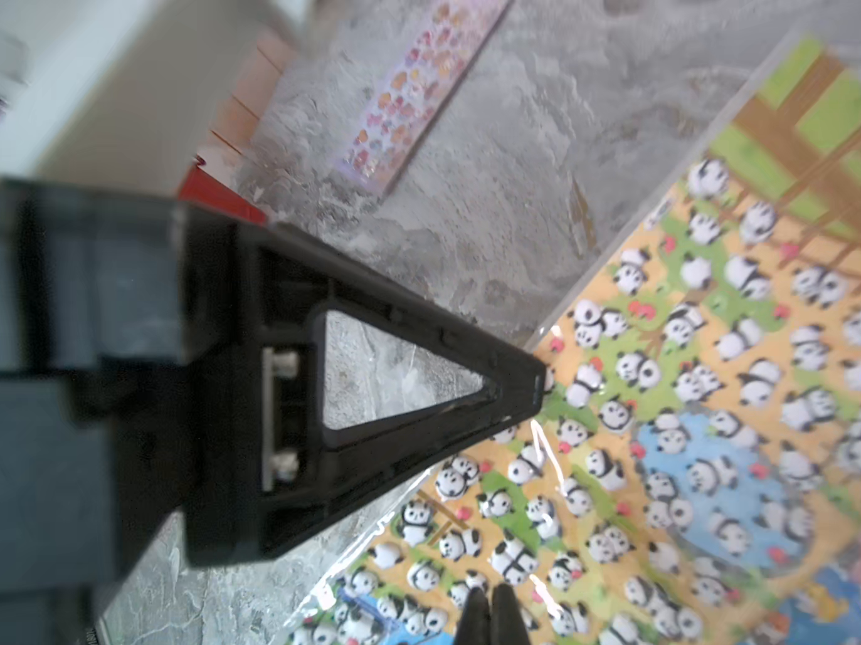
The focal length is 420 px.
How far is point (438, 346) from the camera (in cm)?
9.9
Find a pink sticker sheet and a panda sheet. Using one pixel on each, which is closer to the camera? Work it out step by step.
Pink sticker sheet: pixel (411, 95), depth ≈ 37.5 cm
Panda sheet: pixel (816, 314), depth ≈ 11.9 cm
Comparison: 11.9 < 37.5
Answer: panda sheet
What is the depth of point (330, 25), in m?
0.525
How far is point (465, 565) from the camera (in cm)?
13.2
